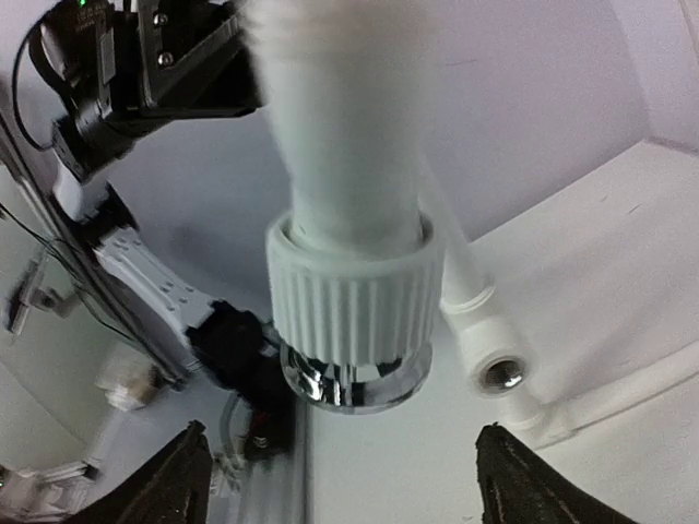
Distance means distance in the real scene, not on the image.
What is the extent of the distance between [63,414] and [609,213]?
1.930m

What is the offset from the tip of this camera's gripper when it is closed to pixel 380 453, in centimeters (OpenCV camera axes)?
(3.7, 14.2, 25.2)

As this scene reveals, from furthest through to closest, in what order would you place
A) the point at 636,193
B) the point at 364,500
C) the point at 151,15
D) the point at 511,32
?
the point at 511,32, the point at 636,193, the point at 364,500, the point at 151,15

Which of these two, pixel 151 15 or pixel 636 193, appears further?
pixel 636 193

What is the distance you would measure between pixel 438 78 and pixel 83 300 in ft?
2.457

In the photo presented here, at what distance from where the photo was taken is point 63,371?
3.728 feet

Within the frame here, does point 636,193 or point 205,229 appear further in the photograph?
point 205,229

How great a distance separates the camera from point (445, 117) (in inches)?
20.61

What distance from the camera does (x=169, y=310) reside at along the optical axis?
1.379 feet

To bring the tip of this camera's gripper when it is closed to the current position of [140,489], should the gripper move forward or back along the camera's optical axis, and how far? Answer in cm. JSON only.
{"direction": "back", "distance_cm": 3.5}

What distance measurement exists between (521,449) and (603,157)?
667mm

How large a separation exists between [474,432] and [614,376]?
13.8 centimetres

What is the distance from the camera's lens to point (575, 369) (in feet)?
0.960

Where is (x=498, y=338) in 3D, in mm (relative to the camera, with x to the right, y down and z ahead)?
(82, 40, 182)

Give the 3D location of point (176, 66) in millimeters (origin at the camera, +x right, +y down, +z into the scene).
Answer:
(-74, -88, 141)

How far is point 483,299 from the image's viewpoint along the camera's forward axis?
0.195 meters

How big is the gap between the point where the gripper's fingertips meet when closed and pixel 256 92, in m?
0.165

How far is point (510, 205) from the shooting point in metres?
0.579

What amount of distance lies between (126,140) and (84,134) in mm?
35

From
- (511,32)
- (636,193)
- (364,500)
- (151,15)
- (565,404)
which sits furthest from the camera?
(511,32)

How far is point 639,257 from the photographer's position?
0.337 metres

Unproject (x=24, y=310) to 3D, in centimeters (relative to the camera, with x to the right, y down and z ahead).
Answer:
(-49.4, 7.5, 44.0)

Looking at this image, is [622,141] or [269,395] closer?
[269,395]

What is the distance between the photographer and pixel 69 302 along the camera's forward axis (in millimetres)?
637

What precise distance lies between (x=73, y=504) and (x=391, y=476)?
0.645m

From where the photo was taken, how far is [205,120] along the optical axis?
51.7 centimetres

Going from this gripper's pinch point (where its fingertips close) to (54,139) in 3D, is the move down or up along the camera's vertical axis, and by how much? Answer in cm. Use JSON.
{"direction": "up", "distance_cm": 15.9}
